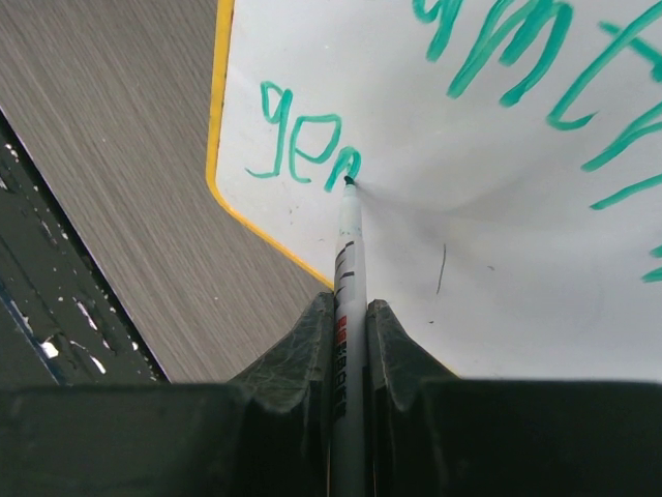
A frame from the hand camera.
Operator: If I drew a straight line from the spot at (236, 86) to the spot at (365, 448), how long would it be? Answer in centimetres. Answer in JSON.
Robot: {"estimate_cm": 14.0}
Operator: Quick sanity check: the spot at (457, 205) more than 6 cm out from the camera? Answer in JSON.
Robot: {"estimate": true}
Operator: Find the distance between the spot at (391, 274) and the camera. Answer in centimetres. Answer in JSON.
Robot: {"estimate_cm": 20.8}
